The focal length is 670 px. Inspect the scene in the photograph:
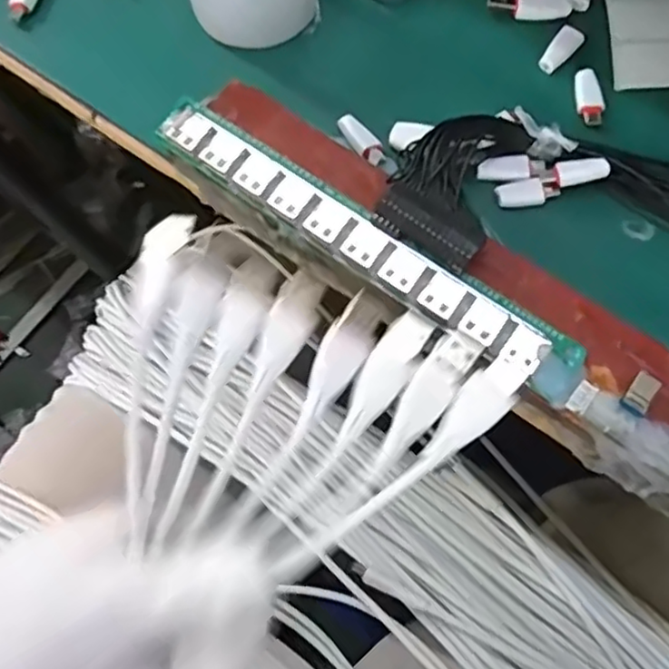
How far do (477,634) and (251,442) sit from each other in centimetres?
17.6

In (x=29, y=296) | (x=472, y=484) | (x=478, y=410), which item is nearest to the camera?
(x=478, y=410)

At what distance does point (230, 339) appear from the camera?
0.769ft

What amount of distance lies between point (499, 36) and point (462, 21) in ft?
0.061

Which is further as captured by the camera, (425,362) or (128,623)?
(425,362)

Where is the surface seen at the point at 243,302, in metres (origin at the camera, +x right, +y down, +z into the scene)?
(-0.032, -0.011, 0.237)

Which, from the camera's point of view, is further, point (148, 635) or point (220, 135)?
point (220, 135)

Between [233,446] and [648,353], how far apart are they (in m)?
0.147

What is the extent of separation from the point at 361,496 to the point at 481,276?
0.088 m

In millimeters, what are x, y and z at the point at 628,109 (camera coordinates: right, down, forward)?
(126, -96, 277)

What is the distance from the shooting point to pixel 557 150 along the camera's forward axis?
0.866ft

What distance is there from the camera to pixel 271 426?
0.229m

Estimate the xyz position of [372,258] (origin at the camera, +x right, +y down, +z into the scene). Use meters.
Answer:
(0.014, -0.027, 0.239)

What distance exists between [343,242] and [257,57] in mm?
122

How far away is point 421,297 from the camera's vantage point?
0.764ft

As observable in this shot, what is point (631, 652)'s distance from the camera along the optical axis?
321mm

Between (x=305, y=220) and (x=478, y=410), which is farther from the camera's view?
(x=305, y=220)

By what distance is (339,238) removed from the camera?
24.3cm

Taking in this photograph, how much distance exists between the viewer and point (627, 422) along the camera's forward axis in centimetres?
21.4

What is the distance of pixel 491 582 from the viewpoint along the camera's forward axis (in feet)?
1.110

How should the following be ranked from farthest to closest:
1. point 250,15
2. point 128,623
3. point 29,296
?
1. point 29,296
2. point 250,15
3. point 128,623

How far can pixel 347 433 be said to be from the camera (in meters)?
0.225

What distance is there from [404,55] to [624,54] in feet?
0.315
